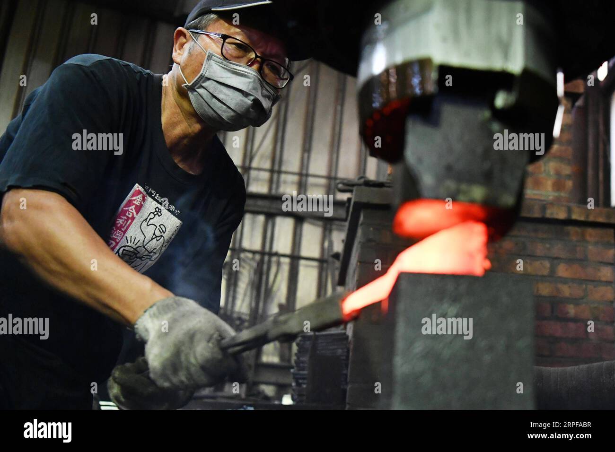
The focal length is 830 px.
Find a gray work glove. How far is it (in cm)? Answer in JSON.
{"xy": [186, 345], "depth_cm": 89.9}
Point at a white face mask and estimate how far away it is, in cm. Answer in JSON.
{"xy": [230, 94], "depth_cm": 112.1}
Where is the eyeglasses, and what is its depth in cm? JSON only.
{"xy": [248, 57], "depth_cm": 112.0}
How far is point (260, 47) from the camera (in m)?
1.114
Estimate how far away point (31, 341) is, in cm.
111.4
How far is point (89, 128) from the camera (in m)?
1.034
